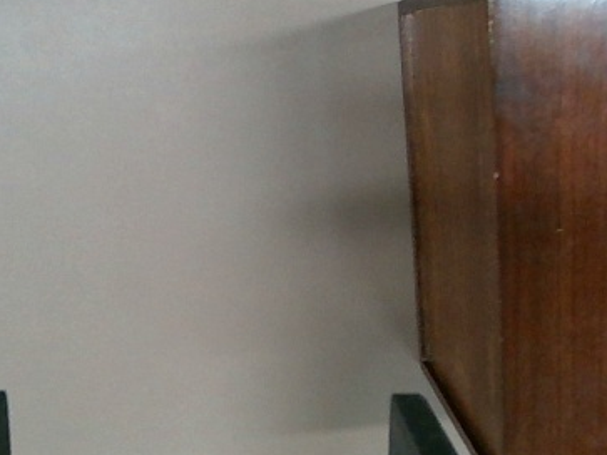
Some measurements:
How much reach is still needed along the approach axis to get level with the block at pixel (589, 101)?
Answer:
Around 217 millimeters forward.
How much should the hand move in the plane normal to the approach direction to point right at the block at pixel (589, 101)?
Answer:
Shift 212 millimeters right and 91 millimeters up.
